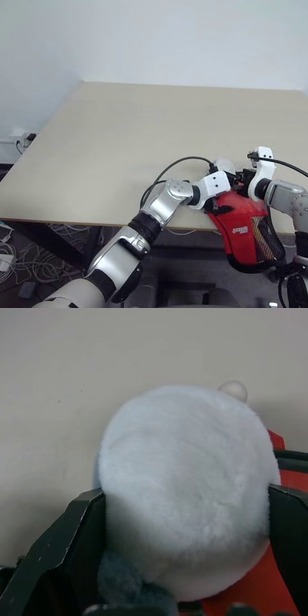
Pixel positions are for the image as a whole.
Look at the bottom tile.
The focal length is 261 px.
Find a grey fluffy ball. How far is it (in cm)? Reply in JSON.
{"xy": [186, 479], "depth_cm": 8.1}
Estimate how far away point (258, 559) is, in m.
0.091
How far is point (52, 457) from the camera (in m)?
0.215
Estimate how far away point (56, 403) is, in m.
0.242
